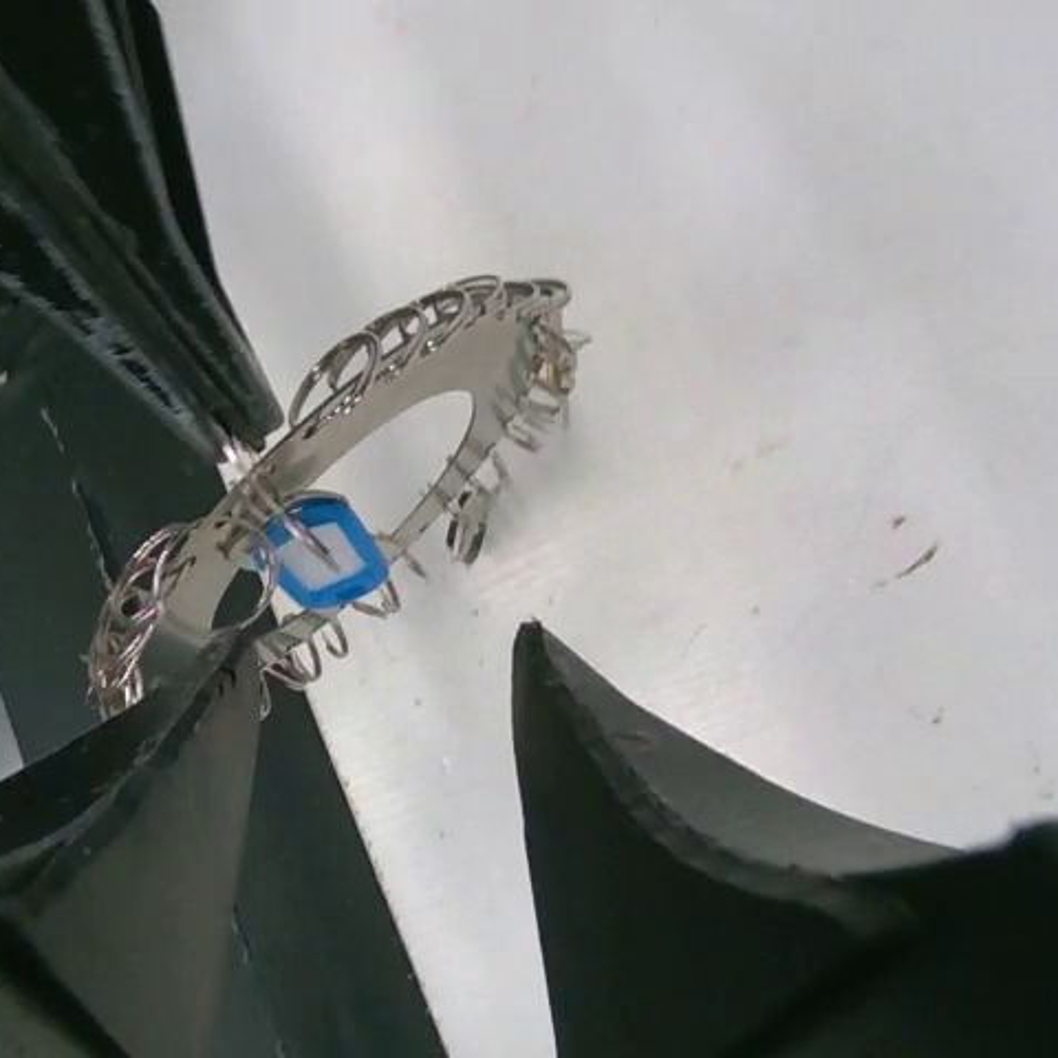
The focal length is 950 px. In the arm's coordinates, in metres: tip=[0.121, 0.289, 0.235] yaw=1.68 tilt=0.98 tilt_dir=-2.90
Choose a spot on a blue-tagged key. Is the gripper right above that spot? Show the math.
Blue-tagged key: at (333, 567)
Where the gripper would land: (511, 631)
Offset right in the image ≈ -0.019 m
Offset up in the image ≈ 0.015 m
Image right, in the arm's axes = (cos(yaw), sin(yaw)) = (cos(1.68), sin(1.68)) = (-0.109, 0.994)
Image up, in the arm's axes = (-sin(yaw), cos(yaw)) = (-0.994, -0.109)
Move = offset right × image right + offset up × image up = -0.019 × (-0.109, 0.994) + 0.015 × (-0.994, -0.109) = (-0.013, -0.021) m
New position = tip + move = (0.121, 0.289) + (-0.013, -0.021) = (0.108, 0.268) m
Length of the move = √((-0.013)² + (-0.021)²) = 0.025 m
Lined up (within 0.02 m)? 0.025 ≥ 0.02, so no
